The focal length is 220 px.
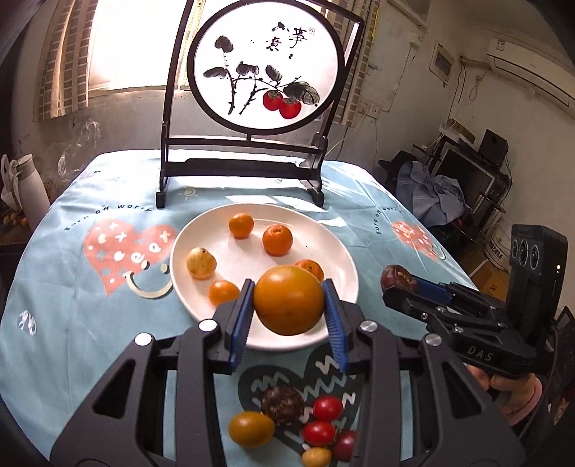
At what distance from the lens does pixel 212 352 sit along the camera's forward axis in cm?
6.7

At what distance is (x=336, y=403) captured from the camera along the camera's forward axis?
0.538ft

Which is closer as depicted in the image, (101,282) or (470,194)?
(101,282)

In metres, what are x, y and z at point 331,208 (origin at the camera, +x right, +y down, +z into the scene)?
(0.100, -0.044, 0.495)

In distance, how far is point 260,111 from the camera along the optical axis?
391 millimetres

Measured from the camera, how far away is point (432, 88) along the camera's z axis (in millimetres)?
1086

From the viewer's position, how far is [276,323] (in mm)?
101

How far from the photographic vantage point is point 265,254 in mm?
331

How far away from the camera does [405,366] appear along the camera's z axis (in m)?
0.06

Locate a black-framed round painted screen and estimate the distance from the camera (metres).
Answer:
(266, 65), 0.331 metres

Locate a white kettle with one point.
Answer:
(31, 190)

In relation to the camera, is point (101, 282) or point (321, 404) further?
point (101, 282)

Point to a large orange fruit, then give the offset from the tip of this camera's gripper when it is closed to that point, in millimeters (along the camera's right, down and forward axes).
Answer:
[289,300], offset (1, -1, -32)

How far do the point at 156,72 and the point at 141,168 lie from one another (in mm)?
604

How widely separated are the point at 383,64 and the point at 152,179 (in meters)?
1.31

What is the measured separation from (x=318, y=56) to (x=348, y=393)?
1.758ft

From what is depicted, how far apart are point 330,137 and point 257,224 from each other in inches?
36.85

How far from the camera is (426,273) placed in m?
0.38

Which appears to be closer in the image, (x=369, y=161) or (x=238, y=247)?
(x=238, y=247)

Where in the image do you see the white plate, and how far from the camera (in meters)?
(323, 230), 0.371 meters

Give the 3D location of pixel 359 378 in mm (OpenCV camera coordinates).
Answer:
(85, 179, 208)

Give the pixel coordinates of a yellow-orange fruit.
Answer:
[252, 428]

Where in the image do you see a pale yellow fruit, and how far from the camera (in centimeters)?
[201,263], 24.9 centimeters
